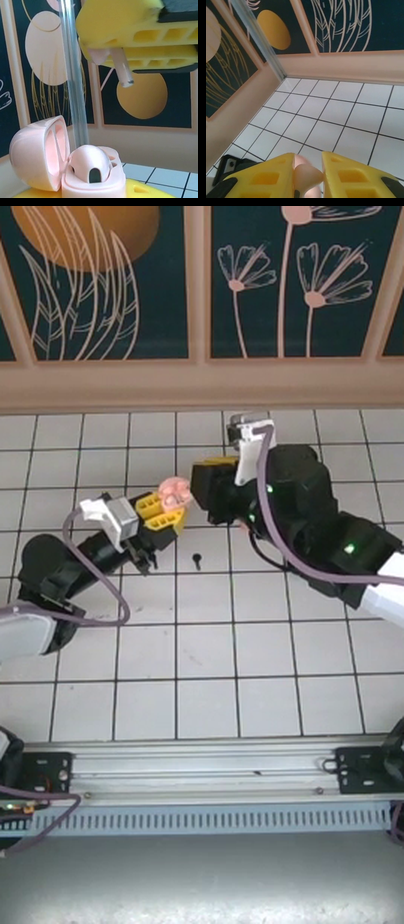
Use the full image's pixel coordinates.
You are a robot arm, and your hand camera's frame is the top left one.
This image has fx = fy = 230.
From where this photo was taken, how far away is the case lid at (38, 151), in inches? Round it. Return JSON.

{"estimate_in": 3}

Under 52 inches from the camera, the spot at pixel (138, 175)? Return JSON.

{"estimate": true}

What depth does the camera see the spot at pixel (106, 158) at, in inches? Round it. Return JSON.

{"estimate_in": 3}

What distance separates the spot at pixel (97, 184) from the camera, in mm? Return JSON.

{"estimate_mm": 63}

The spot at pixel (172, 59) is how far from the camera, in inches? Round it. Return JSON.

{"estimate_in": 5}

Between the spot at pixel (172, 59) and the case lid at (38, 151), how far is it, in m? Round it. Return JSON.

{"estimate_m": 0.09}

